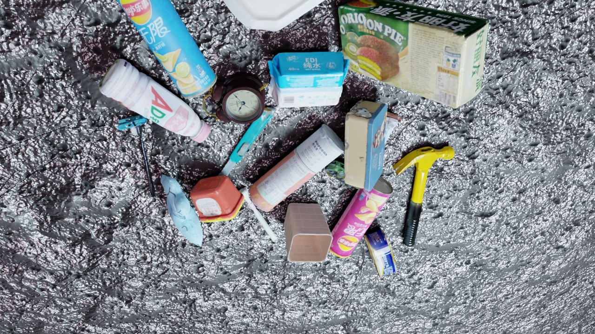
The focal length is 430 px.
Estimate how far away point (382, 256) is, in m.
1.066
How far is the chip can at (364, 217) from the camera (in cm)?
99.6
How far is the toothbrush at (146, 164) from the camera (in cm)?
84.9
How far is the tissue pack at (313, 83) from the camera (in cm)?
75.4
